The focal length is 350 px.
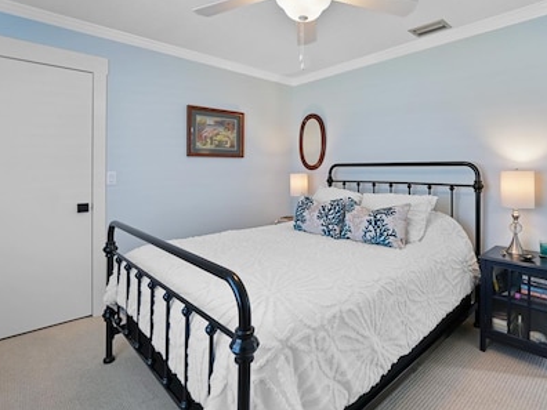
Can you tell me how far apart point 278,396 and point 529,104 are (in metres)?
2.59

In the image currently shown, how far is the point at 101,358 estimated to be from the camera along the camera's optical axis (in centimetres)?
265

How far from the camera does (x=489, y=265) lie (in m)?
2.27

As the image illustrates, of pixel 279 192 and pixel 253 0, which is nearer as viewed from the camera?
pixel 253 0

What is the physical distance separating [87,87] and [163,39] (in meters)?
0.78

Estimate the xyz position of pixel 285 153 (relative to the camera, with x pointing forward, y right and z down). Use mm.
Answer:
(4519, 191, -683)

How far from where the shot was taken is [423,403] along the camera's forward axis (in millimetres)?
1918

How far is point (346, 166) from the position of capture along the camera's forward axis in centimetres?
376

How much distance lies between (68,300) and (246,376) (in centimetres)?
262

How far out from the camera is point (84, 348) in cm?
278

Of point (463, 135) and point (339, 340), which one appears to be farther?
point (463, 135)

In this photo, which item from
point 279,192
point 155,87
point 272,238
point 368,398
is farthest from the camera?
point 279,192

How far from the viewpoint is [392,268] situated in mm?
1946

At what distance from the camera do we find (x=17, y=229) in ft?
9.62

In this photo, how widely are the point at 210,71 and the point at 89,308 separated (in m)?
2.50

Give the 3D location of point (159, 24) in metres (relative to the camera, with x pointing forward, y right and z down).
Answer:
(2.92, -0.91, -1.50)

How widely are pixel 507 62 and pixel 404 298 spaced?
2.03 m

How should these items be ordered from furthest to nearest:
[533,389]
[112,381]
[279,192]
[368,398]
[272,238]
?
[279,192], [272,238], [112,381], [533,389], [368,398]

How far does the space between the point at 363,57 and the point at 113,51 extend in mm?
2344

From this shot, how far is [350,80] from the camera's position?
3.68m

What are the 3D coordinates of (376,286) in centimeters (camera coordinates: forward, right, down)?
(172, 52, 40)

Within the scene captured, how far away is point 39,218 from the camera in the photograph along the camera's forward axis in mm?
3003

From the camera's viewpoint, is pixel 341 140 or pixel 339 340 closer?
pixel 339 340
